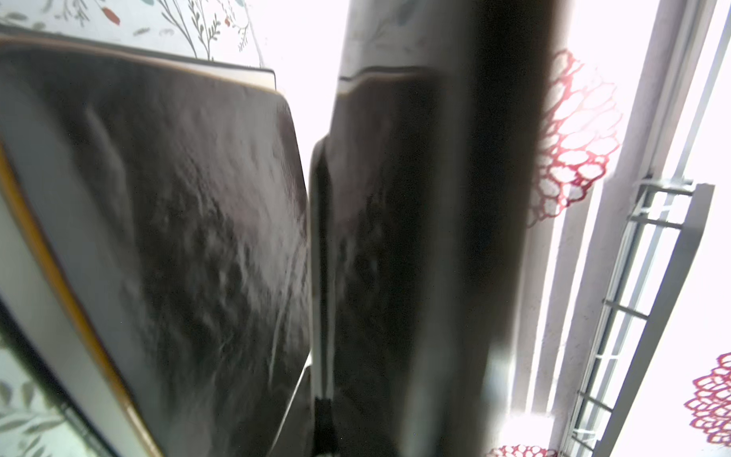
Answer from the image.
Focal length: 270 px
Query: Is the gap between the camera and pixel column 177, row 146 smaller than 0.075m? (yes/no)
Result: no
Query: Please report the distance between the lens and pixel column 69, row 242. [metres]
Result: The estimated depth of pixel column 69, row 242 from the camera is 0.070m.
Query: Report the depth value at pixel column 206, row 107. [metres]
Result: The distance between the lens and pixel column 206, row 107 is 0.128m.
